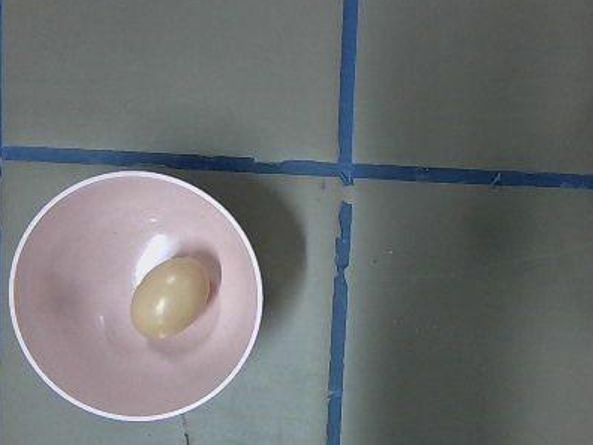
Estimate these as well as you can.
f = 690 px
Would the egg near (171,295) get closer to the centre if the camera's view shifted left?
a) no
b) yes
b) yes
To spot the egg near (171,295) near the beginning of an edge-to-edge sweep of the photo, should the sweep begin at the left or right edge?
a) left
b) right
a) left
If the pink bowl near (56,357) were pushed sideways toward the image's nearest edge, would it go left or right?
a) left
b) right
a) left
